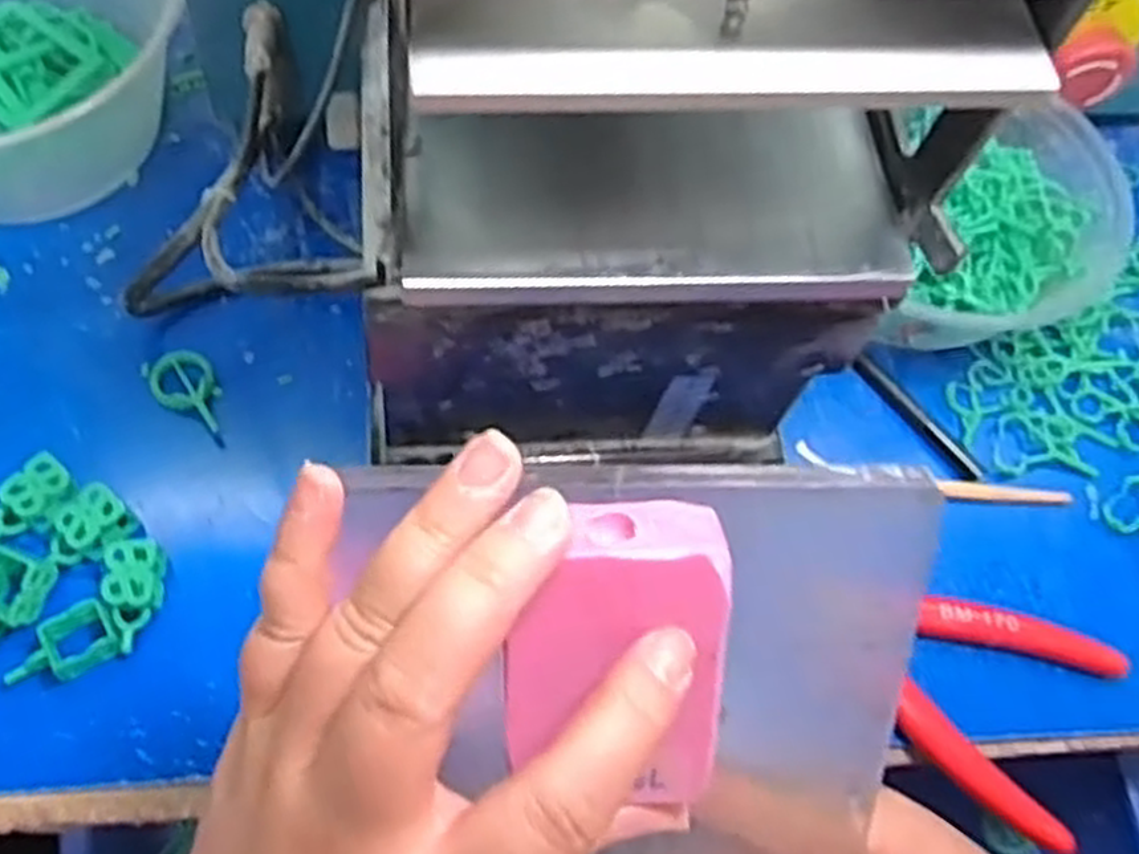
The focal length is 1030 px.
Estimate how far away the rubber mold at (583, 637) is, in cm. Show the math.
Edge pixels: (636, 501), (636, 804)
Physical size ≈ 6.5 cm
Size in the image = 804 − 501 = 303 px
Distance = focal length × physical size ÷ size in the image = 1030 × 6.5 ÷ 303 = 22.1 cm
